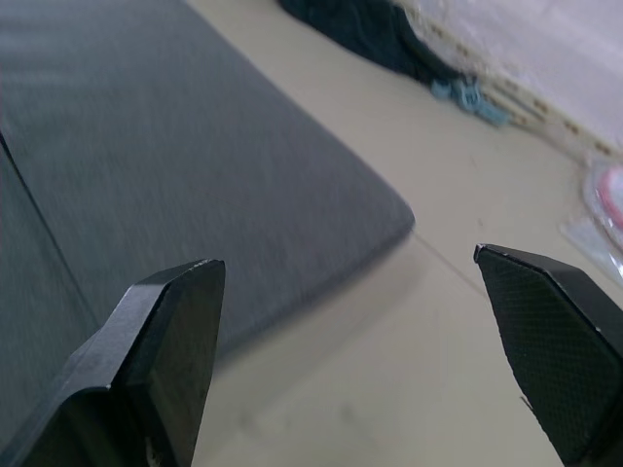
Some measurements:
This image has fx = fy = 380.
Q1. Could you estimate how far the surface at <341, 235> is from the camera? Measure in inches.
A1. around 9.1 in

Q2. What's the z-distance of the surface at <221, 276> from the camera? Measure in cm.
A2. around 10.2 cm

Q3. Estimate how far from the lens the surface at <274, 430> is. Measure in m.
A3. around 0.174 m

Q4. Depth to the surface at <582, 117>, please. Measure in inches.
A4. around 19.0 in

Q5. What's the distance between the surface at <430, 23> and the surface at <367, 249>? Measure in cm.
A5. around 48.3 cm

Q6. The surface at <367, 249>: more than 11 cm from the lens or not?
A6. yes

